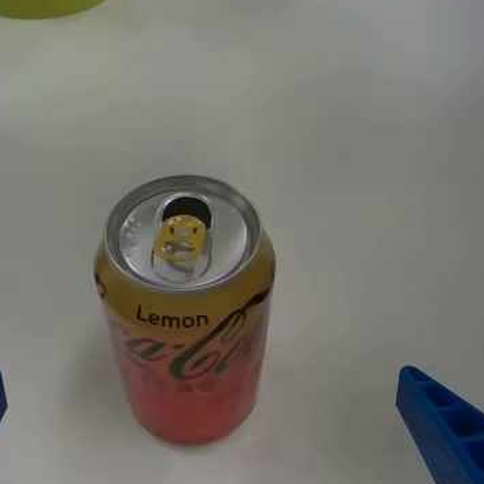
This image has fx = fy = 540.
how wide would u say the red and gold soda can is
59 mm
